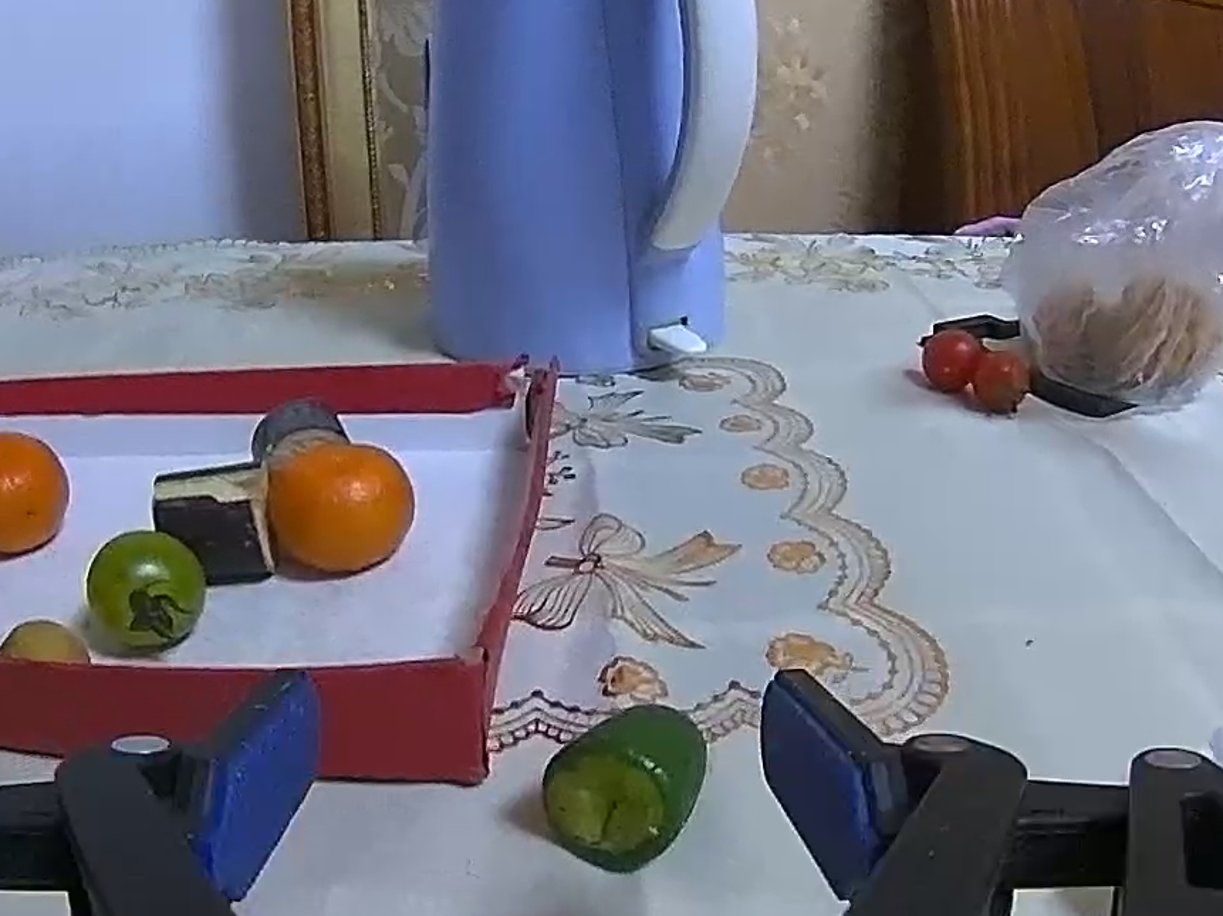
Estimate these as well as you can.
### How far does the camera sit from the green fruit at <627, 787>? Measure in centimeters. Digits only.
20.7

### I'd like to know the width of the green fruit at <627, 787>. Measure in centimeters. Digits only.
4.0

